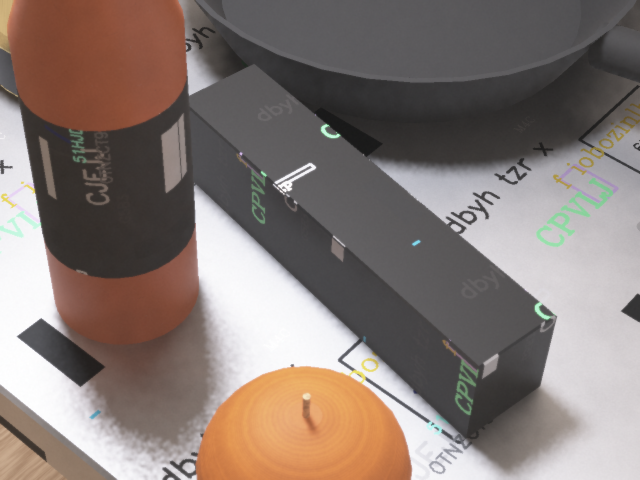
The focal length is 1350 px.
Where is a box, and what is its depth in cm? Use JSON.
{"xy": [369, 250], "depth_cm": 52.0}
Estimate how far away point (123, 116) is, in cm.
45.5
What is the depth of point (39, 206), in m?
0.507
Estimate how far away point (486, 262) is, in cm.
51.7
